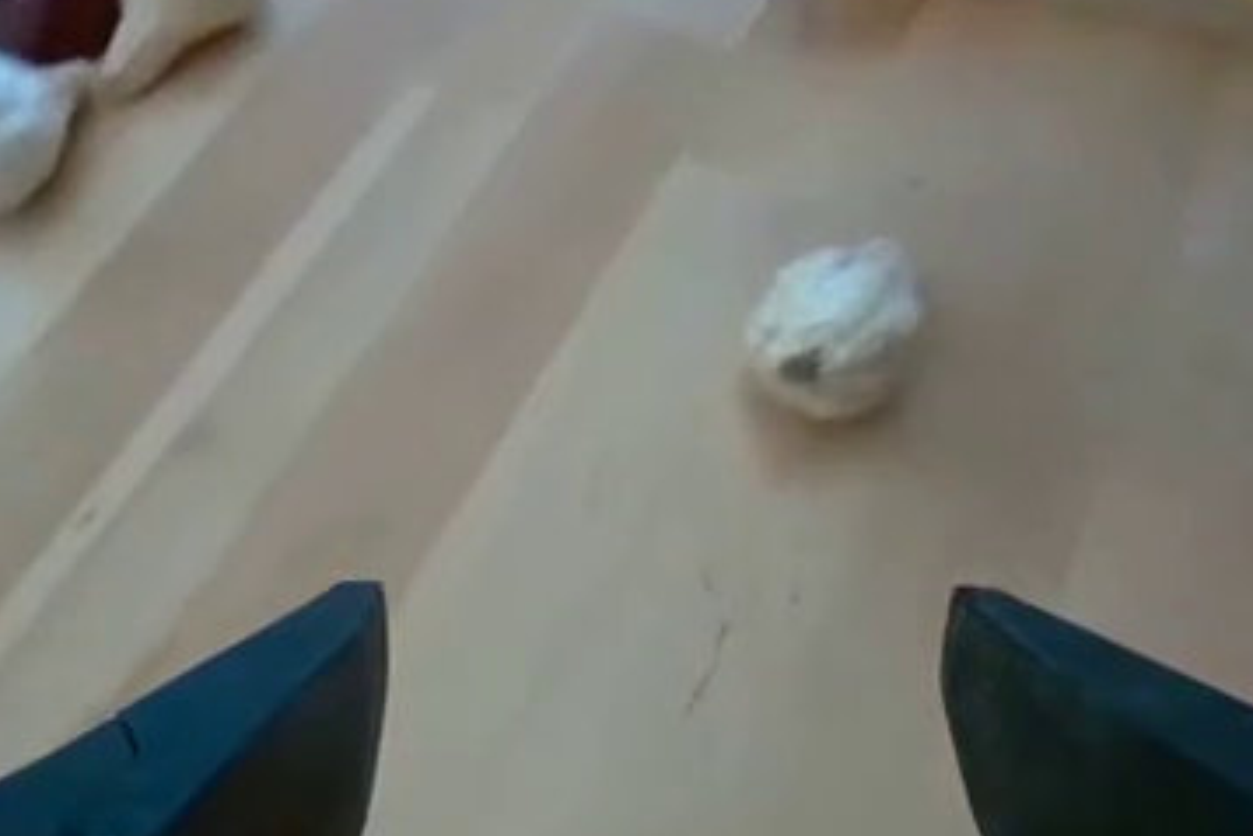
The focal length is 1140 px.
Give me the width of the white garlic bulb at [841, 309], please. A rough figure will do. Answer: Around 4 centimetres across.
How far away from the viewer does the white garlic bulb at [841, 309] sit? A rough figure will do. Answer: About 27 centimetres.
